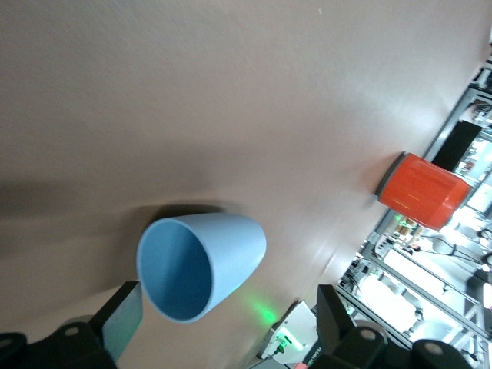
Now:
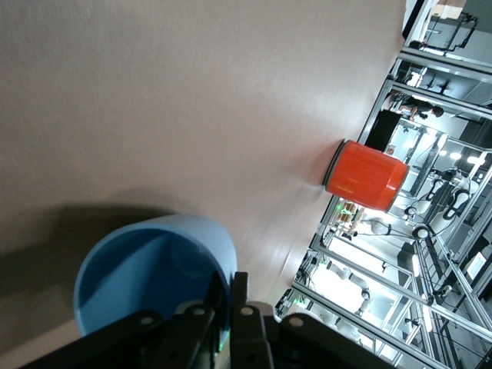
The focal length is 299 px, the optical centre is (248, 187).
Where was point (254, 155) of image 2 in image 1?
[299, 166]
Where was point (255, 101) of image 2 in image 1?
[303, 122]
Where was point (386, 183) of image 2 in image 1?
[443, 201]
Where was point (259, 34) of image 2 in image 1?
[309, 72]
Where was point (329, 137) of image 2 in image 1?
[384, 149]
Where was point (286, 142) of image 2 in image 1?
[333, 155]
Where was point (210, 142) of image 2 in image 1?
[260, 155]
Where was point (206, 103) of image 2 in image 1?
[259, 127]
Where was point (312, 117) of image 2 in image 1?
[363, 132]
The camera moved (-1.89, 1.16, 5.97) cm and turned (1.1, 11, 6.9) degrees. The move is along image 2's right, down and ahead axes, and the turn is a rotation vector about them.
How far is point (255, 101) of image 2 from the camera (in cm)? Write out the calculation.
Same point in image 1: (303, 122)
Lens distortion: small
Without the rotation = (303, 122) rotated by (-1.1, -11, -6.9) degrees = (237, 126)
Parallax in y = 126 - 101 = 25 px
Pixels from centre = 126 - 187 = -61 px
Depth = (focal length · move down - pixels from centre · move ahead) / parallax = (299 · 1.16 - (-61) · 5.97) / 25 = (346.84 - (-364.17)) / 25 = 711.01 / 25 = 28.4 cm
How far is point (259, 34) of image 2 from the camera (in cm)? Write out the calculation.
Same point in image 1: (309, 72)
Lens distortion: small
Without the rotation = (309, 72) rotated by (-1.1, -11, -6.9) degrees = (237, 77)
Parallax in y = 77 - 34 = 43 px
Pixels from centre = 77 - 187 = -110 px
Depth = (focal length · move down - pixels from centre · move ahead) / parallax = (299 · 1.16 - (-110) · 5.97) / 43 = (346.84 - (-656.7)) / 43 = 1003.54 / 43 = 23.3 cm
